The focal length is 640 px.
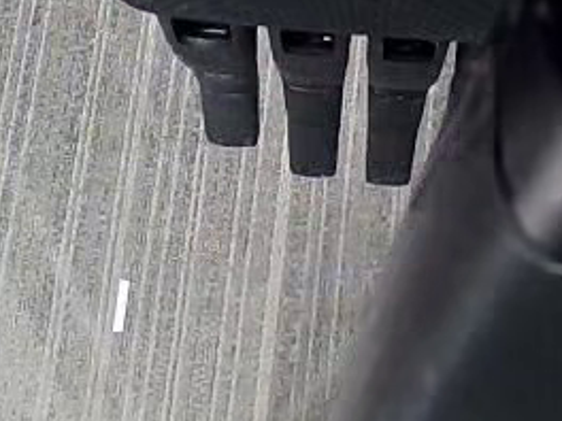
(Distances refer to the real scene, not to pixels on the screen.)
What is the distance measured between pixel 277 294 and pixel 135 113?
240 mm

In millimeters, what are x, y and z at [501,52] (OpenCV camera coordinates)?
(17, -13, 49)

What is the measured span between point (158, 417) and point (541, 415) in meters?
0.608

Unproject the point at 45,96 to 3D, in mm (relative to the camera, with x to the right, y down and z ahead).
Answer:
(-239, -118, 710)

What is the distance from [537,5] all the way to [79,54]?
0.721 meters

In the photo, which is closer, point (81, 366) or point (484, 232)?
point (484, 232)

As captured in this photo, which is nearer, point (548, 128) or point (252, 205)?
point (548, 128)

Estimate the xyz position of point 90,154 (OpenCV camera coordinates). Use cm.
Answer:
(-18.9, -5.7, 68.7)

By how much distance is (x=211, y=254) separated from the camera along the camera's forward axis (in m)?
0.647

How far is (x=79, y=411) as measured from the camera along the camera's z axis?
63.4 centimetres

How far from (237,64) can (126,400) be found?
1.831ft

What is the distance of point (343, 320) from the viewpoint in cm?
61.6

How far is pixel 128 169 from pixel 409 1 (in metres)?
0.637

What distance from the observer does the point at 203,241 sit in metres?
0.651

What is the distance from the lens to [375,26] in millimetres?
76

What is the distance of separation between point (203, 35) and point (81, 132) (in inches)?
24.13

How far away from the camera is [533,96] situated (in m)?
0.045

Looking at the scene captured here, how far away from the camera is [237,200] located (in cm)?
65.5

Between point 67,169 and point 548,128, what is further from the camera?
point 67,169

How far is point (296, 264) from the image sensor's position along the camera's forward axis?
0.633 meters

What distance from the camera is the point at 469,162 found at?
0.050m
